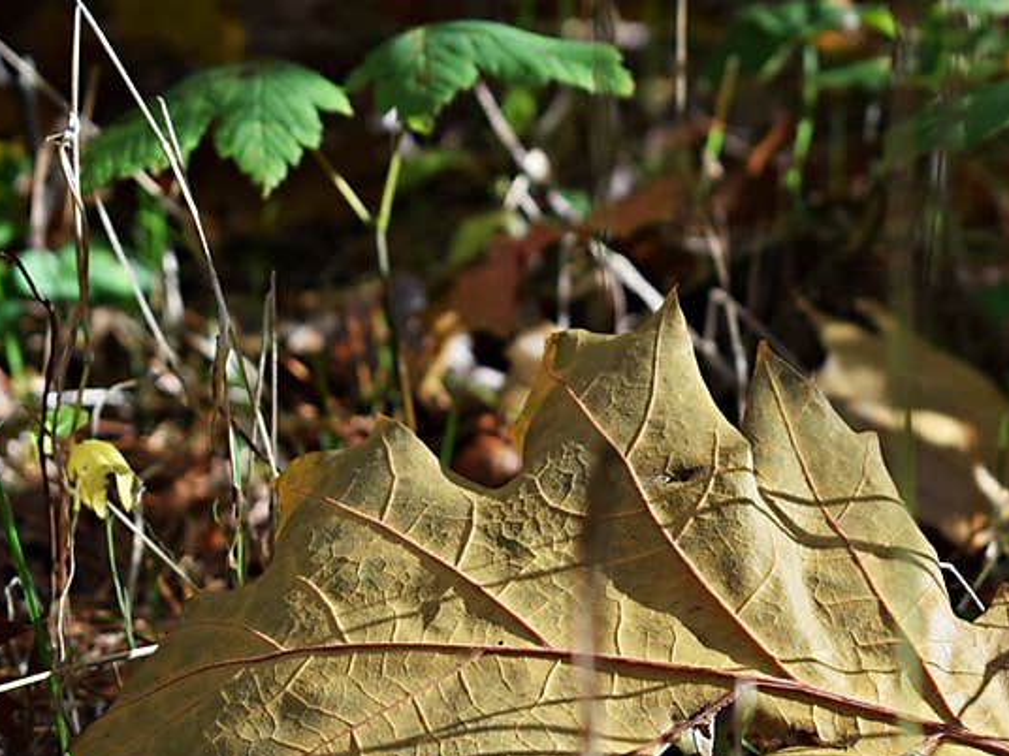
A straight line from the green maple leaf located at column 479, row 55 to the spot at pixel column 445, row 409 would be 4 inches long.
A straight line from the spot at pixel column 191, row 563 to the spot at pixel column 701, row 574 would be 6 inches long.
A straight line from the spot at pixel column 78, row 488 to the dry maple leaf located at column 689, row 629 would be 4 inches long.
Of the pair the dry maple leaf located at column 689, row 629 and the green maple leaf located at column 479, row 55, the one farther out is the green maple leaf.
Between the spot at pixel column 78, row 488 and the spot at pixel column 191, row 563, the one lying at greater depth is the spot at pixel column 191, row 563.
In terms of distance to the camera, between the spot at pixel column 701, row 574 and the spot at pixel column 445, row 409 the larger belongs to the spot at pixel column 445, row 409.
